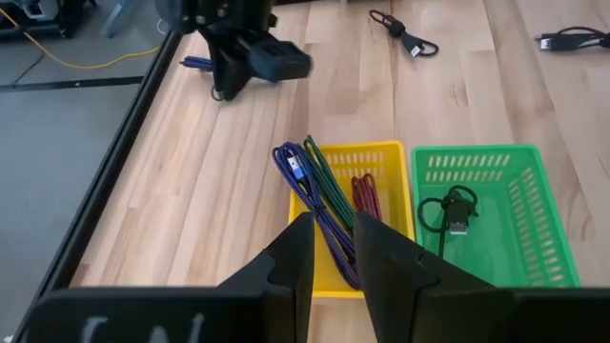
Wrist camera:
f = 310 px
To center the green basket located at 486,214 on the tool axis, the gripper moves 17.4 cm to the right and 9.2 cm down.
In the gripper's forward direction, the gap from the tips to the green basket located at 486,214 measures 18.7 cm.
